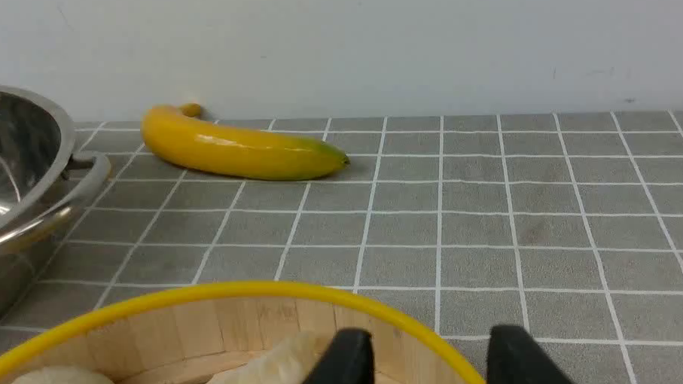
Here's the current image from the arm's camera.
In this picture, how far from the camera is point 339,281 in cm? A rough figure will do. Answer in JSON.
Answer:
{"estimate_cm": 36}
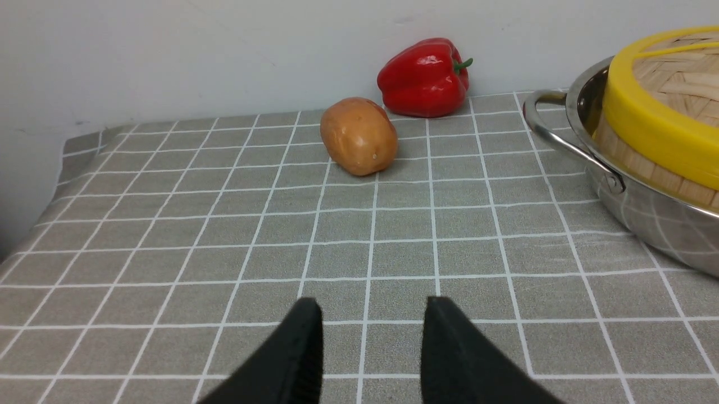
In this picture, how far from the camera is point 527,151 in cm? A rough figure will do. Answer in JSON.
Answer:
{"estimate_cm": 44}
